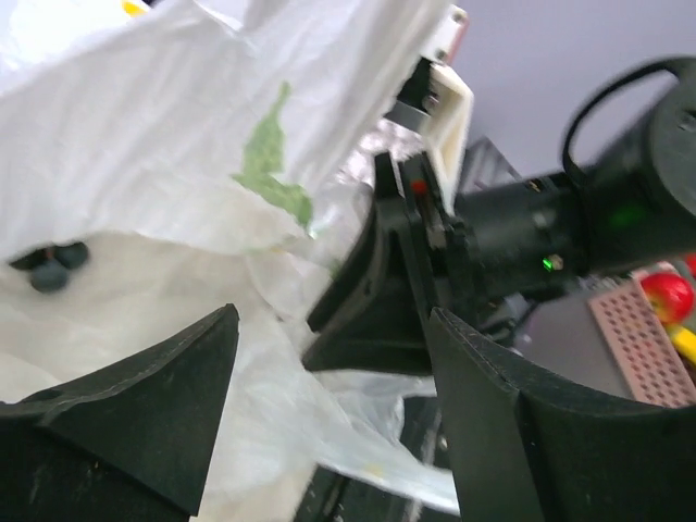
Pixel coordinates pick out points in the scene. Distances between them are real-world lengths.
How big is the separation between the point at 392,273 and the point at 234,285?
0.521 ft

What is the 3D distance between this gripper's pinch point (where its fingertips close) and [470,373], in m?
0.060

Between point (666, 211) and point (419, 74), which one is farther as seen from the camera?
point (419, 74)

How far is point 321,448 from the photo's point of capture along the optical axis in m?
0.306

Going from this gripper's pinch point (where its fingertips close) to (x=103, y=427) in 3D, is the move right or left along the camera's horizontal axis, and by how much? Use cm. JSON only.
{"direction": "left", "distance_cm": 3.5}

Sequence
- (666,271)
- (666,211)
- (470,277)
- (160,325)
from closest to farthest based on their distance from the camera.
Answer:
(666,211) → (470,277) → (160,325) → (666,271)

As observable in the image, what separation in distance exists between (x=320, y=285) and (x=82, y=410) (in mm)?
277

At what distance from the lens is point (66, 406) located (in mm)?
67

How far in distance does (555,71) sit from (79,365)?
650 mm

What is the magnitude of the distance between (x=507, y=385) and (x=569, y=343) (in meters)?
0.596

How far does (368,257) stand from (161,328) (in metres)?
0.141

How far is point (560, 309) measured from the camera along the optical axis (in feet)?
2.044

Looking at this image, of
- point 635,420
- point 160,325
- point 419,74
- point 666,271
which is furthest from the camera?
point 666,271

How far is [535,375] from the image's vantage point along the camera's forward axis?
0.284ft

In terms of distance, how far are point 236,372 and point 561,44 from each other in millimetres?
585

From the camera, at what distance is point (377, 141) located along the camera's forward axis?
0.502 meters

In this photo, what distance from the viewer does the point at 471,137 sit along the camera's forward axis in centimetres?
68.3

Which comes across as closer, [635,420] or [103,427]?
[635,420]

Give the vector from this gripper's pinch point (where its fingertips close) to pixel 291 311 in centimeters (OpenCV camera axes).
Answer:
(-4.0, 1.7, 18.4)

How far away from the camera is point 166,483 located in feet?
0.309

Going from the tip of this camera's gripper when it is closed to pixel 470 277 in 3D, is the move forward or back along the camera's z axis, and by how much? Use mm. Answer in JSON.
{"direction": "forward", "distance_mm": 39}

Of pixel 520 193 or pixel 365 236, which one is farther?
pixel 365 236

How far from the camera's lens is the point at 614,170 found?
15.6 cm

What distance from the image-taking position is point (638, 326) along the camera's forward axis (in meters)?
0.634

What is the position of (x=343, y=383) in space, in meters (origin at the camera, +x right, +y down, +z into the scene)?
(-0.006, 0.092, 0.334)

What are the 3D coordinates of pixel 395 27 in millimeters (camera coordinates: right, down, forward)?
(16, -84, 148)

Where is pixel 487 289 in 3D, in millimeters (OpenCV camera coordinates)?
(65, 11, 203)
